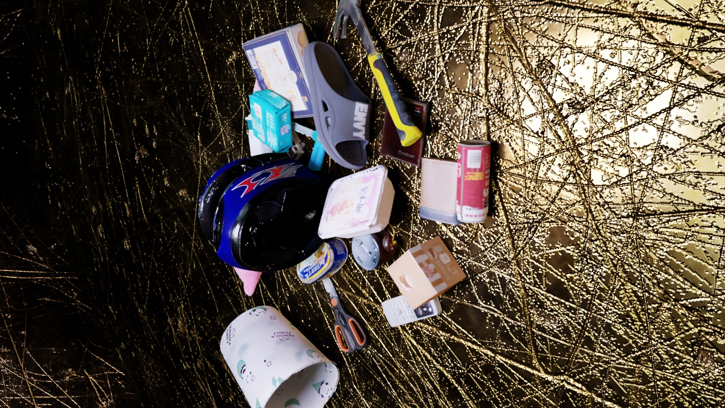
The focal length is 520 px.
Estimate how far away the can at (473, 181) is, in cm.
87.1
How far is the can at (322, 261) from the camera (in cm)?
121.0
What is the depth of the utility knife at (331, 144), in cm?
111.5
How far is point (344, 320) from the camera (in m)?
1.222
